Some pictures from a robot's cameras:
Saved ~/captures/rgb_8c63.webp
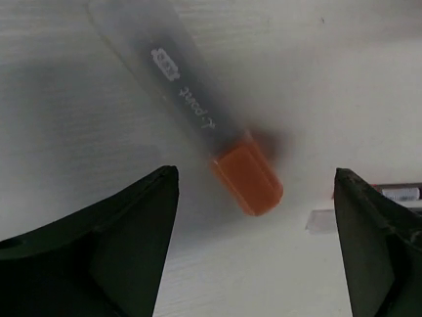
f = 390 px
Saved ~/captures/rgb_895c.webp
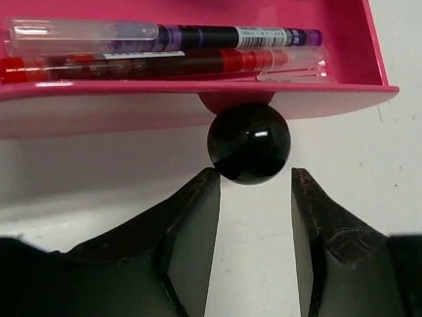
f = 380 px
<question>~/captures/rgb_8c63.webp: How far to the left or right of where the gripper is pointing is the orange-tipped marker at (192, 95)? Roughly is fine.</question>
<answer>Left: 1 inch.</answer>
